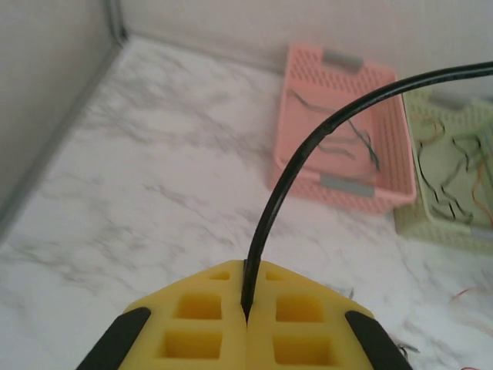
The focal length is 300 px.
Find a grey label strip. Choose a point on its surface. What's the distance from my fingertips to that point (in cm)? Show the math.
Where the fingertips would meet: pixel (248, 278), depth ≈ 9.5 cm
Grey label strip: pixel (329, 181), depth ≈ 41.0 cm
Forward = object depth - fingertip depth = 41.0 - 9.5 = 31.5 cm
Right of the fingertips ≈ 11.4 cm
Down from the fingertips ≈ -3.4 cm
Straight-line distance = √(forward² + right² + down²) = √(31.5² + 11.4² + (-3.4)²) = 33.7 cm
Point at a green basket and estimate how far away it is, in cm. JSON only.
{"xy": [425, 220], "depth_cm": 41.7}
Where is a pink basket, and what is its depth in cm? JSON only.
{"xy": [360, 169], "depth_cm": 53.2}
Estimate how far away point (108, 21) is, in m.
0.604
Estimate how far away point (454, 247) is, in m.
0.486
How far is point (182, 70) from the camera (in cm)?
58.7
